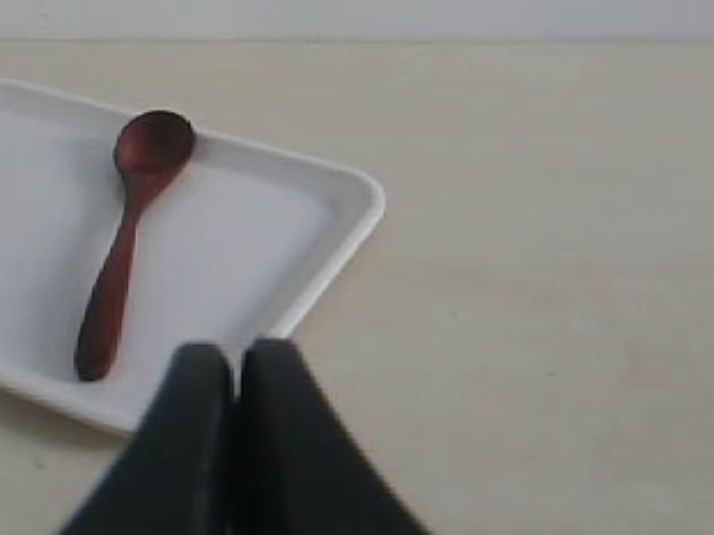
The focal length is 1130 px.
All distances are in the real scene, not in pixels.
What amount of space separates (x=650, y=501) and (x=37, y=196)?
0.298 meters

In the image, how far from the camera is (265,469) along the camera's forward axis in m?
0.093

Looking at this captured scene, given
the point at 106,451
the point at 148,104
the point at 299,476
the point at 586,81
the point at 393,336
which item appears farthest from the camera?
the point at 586,81

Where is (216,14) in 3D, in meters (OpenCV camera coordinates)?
(-0.084, -0.152, 0.666)

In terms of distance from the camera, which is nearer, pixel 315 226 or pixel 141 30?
pixel 315 226

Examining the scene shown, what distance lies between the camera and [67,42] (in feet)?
2.202

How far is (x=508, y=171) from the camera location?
1.840 feet

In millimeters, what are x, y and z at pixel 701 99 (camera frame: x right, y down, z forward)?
(186, -92, 632)

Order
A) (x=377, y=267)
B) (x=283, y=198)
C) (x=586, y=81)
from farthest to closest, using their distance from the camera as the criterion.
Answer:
(x=586, y=81)
(x=283, y=198)
(x=377, y=267)

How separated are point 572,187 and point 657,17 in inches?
7.35

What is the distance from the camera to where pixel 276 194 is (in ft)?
1.755

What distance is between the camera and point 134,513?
0.276 feet

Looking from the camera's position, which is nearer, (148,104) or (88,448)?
(88,448)

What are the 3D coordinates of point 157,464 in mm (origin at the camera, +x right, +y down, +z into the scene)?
(-16, 15, 91)

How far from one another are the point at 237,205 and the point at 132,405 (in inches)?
5.41

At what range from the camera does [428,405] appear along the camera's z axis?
0.425 m

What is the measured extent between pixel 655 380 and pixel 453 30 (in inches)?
11.97

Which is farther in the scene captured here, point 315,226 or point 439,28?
point 439,28

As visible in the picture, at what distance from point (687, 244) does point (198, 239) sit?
214mm

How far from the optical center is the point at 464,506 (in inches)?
15.22

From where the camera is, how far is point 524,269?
496 millimetres

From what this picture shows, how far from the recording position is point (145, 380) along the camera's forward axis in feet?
1.394

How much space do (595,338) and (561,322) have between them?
0.015m
